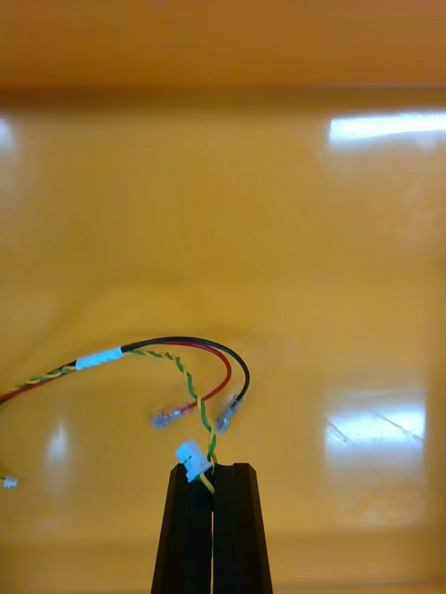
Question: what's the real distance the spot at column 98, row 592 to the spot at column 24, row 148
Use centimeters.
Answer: distance from the spot at column 98, row 592 to the spot at column 24, row 148 is roughly 24.2 centimetres

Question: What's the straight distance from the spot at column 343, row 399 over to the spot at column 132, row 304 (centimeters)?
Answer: Measured in 3D, the distance from the spot at column 343, row 399 to the spot at column 132, row 304 is 11.2 centimetres.

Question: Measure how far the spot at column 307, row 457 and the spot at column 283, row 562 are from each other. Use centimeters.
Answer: distance from the spot at column 307, row 457 to the spot at column 283, row 562 is roughly 7.4 centimetres

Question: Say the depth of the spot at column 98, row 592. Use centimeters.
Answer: The depth at the spot at column 98, row 592 is 21.2 centimetres.

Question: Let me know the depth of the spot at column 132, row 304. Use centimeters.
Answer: The distance between the lens and the spot at column 132, row 304 is 16.3 centimetres.

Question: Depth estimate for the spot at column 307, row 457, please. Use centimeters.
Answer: The estimated depth of the spot at column 307, row 457 from the camera is 19.0 centimetres.

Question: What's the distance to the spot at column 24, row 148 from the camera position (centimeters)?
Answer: The range from the camera to the spot at column 24, row 148 is 14.3 centimetres.

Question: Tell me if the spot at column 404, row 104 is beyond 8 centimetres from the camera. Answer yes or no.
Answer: yes

